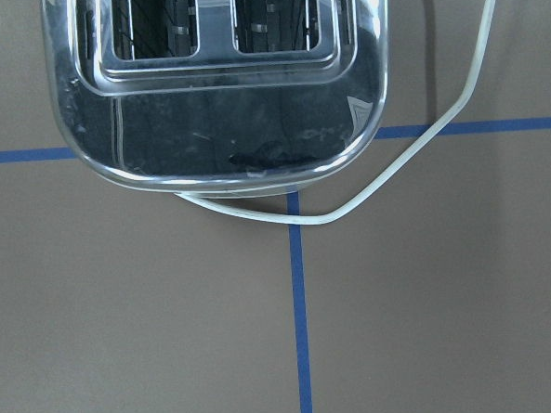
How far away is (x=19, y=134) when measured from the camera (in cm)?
37.0

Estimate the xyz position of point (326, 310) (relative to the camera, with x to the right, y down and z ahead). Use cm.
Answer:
(4.4, 8.9, 37.1)

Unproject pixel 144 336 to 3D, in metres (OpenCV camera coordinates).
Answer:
(-0.113, 0.112, 0.370)

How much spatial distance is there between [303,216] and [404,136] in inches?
4.35

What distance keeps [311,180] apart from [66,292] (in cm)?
27.5

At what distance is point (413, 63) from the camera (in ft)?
1.22

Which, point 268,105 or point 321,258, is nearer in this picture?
point 268,105

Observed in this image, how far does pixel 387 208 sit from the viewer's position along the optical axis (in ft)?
1.22

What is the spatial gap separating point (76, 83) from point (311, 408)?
314mm

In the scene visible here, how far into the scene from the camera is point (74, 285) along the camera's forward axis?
1.212 ft

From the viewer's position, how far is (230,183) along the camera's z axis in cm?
19.2

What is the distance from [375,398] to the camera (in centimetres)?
37.1

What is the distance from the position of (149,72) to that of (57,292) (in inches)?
10.29

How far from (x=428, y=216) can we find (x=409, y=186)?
31 millimetres

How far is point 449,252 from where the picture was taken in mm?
372

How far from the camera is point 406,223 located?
1.219 feet

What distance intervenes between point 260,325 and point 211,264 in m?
0.07

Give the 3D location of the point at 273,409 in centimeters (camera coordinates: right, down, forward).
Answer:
(-0.2, 17.4, 37.0)

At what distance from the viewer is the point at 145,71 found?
0.19 meters

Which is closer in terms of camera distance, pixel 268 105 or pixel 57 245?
pixel 268 105

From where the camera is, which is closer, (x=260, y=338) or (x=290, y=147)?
(x=290, y=147)
